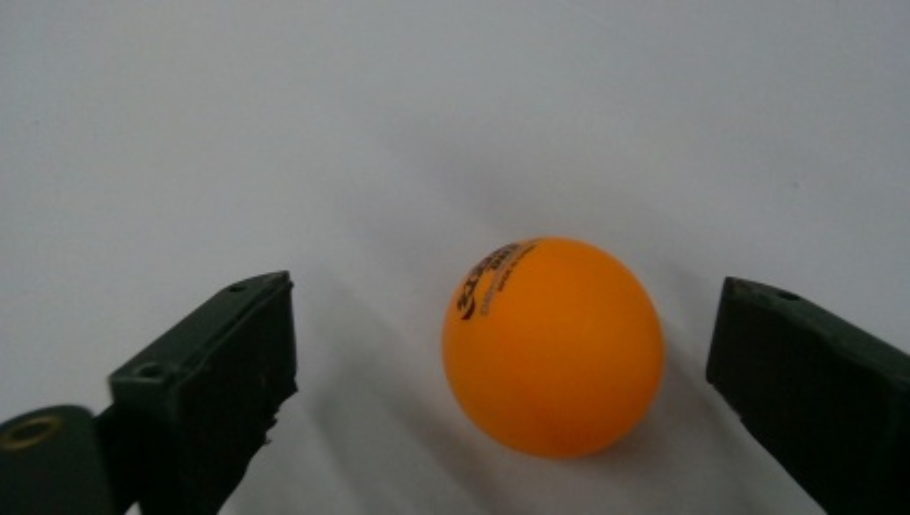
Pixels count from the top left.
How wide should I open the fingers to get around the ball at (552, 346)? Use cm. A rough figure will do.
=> Probably around 4 centimeters.
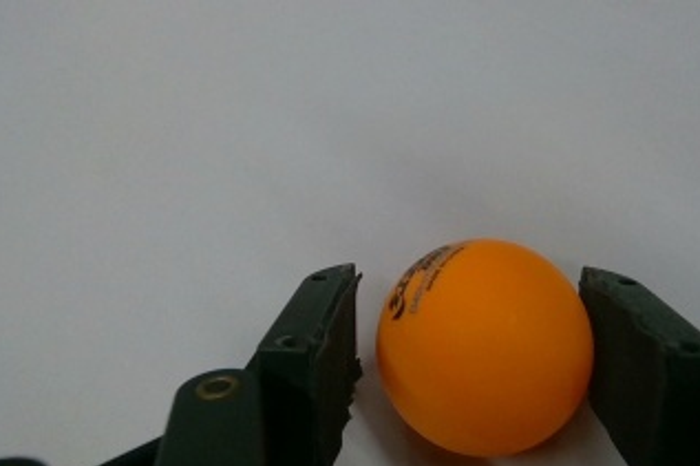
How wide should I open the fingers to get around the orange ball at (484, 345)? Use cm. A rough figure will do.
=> Probably around 3 centimeters.
